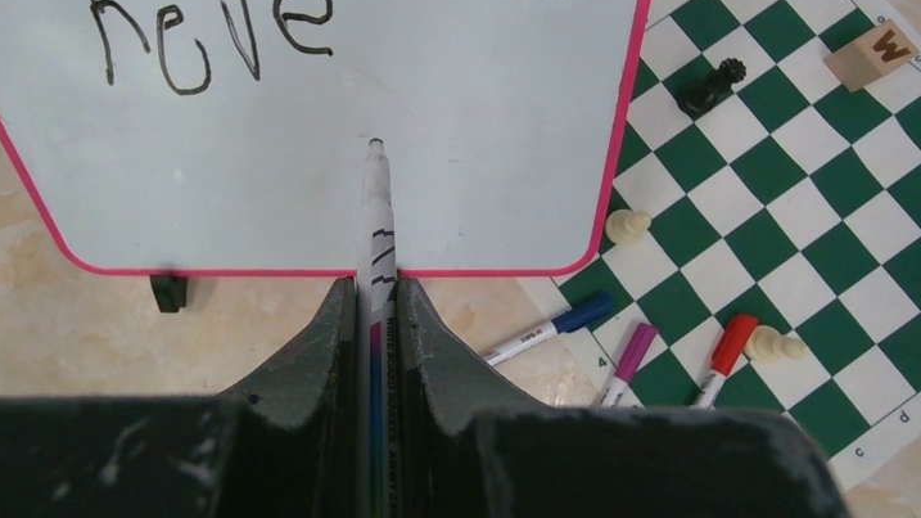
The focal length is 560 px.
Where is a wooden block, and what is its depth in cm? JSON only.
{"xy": [870, 54], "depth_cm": 35.9}
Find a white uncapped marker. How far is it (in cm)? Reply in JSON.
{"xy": [377, 211], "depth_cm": 15.3}
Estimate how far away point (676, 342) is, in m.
0.37
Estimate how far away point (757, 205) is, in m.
0.38
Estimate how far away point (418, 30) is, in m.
0.27
